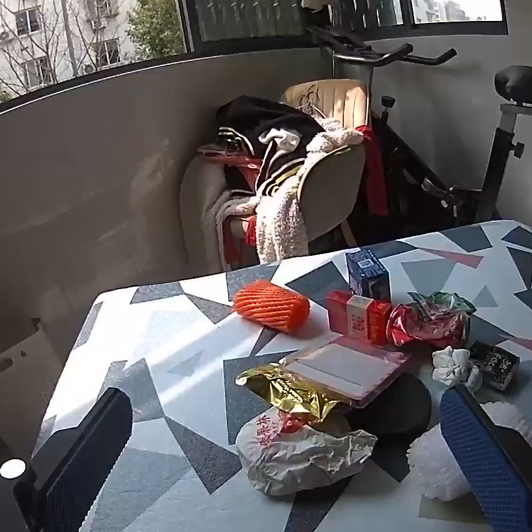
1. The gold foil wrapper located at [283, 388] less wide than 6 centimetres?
Yes
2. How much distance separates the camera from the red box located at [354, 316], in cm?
49.0 centimetres
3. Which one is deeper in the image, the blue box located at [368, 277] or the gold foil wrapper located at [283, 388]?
The blue box
